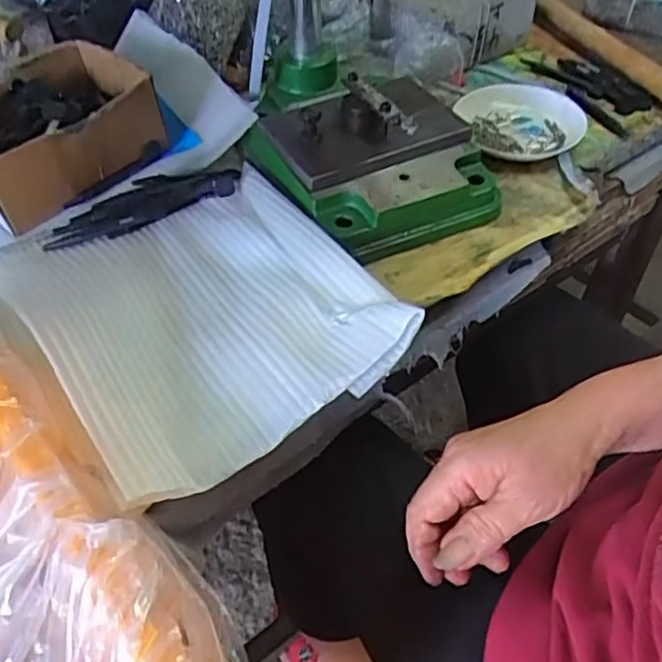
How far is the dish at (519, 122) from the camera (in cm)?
63.0
